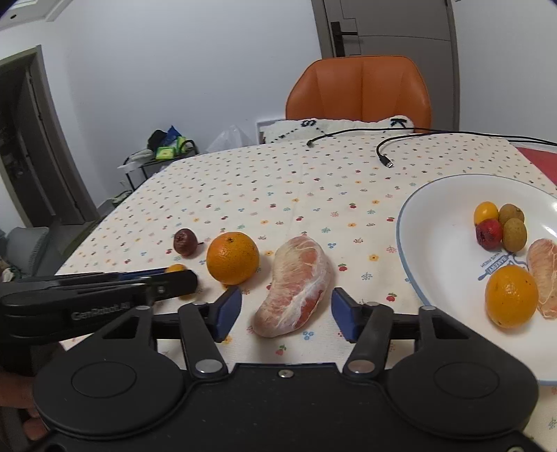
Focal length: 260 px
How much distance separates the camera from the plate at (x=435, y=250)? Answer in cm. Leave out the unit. 17.5
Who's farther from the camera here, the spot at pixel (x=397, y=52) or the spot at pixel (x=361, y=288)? spot at pixel (x=397, y=52)
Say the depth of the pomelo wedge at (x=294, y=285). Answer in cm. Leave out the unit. 16.8
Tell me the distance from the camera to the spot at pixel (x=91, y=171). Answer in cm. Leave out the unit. 209.3
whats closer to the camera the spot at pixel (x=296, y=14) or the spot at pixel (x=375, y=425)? spot at pixel (x=375, y=425)
